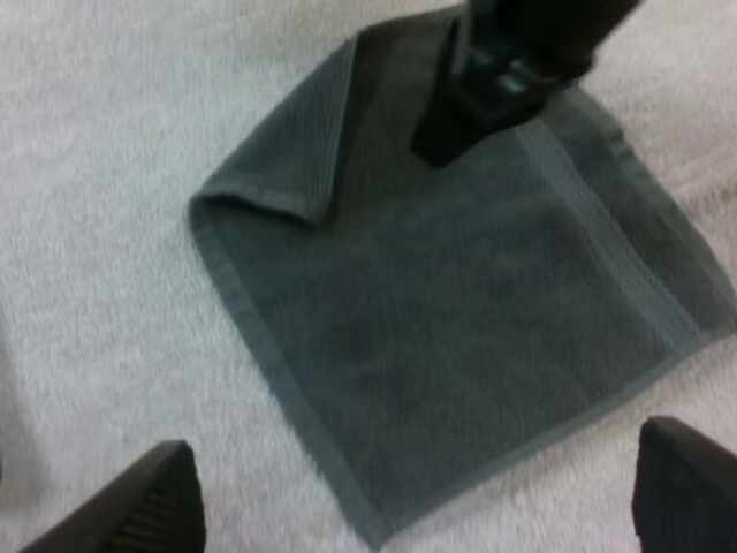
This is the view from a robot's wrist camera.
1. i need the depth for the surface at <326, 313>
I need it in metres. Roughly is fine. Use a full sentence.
The distance between the lens and the surface at <326, 313> is 0.35 meters.
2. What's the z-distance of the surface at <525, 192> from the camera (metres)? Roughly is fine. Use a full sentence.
In this image, the depth of the surface at <525, 192> is roughly 0.41 meters.
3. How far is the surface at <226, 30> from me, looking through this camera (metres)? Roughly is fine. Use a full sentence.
The depth of the surface at <226, 30> is 0.41 meters.
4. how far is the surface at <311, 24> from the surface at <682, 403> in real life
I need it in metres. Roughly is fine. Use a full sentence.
The 3D distance between the surface at <682, 403> and the surface at <311, 24> comes to 0.30 meters.
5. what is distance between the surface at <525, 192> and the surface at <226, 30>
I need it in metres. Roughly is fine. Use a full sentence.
The surface at <226, 30> lies at a distance from the surface at <525, 192> of about 0.20 meters.
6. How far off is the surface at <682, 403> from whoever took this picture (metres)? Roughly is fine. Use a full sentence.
The z-distance from the camera to the surface at <682, 403> is 0.37 meters.
